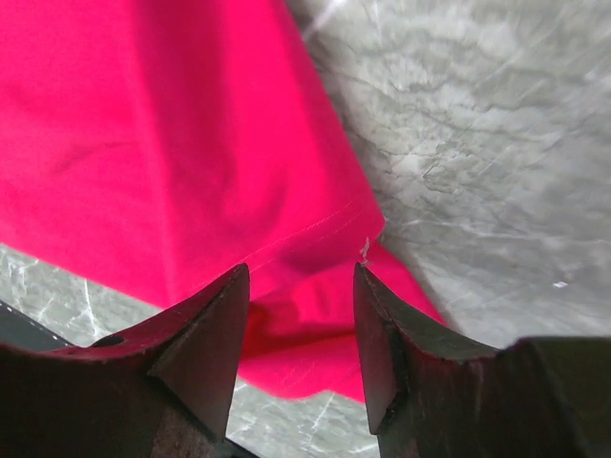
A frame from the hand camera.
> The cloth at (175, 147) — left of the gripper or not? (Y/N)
Y
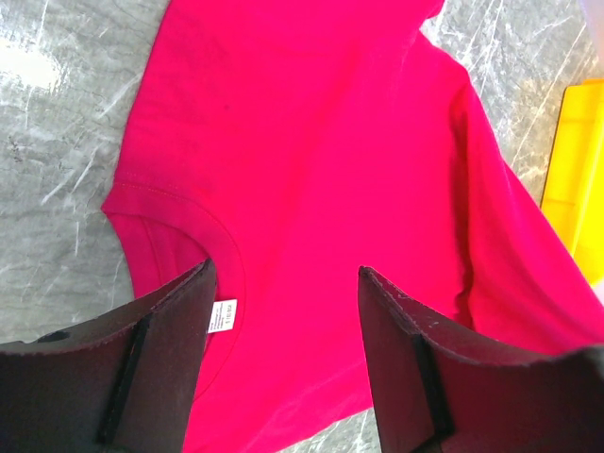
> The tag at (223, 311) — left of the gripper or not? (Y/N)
Y
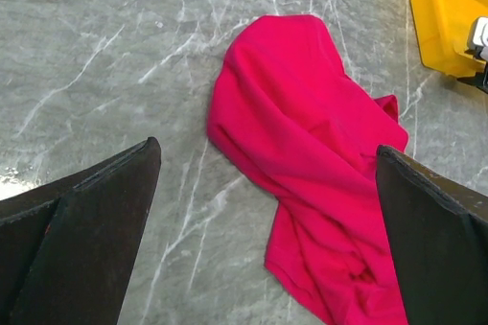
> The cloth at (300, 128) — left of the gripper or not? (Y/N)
N
